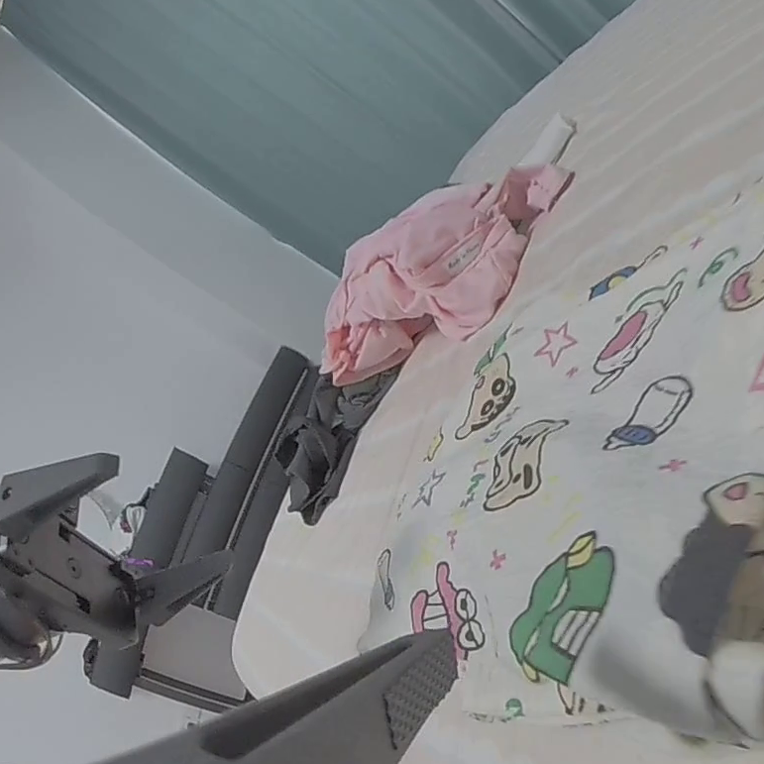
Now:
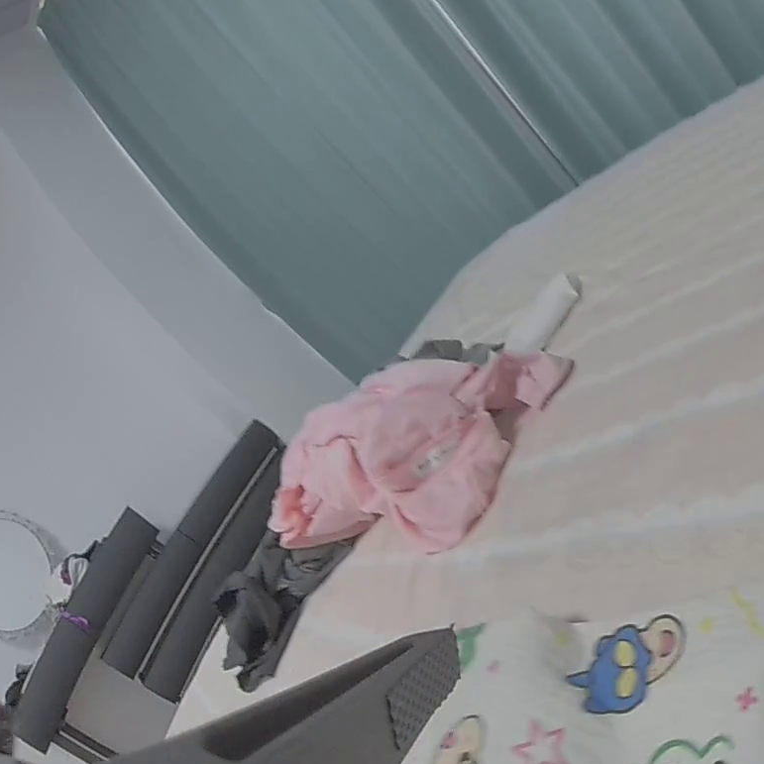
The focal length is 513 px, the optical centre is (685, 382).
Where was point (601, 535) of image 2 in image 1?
[604, 252]
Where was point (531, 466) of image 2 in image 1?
[544, 245]
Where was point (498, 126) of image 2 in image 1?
[479, 17]
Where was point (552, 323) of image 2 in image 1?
[553, 151]
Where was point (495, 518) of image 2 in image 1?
[518, 290]
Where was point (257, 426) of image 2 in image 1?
[286, 352]
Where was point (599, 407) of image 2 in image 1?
[597, 186]
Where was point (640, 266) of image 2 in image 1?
[626, 92]
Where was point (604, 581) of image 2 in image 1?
[607, 275]
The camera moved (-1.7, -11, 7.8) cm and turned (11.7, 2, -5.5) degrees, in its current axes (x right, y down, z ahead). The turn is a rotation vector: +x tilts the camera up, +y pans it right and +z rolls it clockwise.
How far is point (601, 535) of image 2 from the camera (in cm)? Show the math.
Match in image 1: (604, 252)
Lens distortion: small
Corrected for the turn = (604, 252) rotated by (-11.7, -2, 5.5) degrees = (596, 351)
Shift in y = 351 - 535 = -184 px
Pixels from centre = 351 - 382 = -31 px
Depth = (focal length * move down - pixels from centre * move ahead) / shift = (513 * (-11) - (-31) * 7.8) / (-184) = (-5643 - (-241.8)) / (-184) = -5401.2 / (-184) = 29.4 cm
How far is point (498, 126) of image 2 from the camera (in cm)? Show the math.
Match in image 1: (479, 17)
Lens distortion: too large to triangulate
Depth by eye: about 140.0 cm
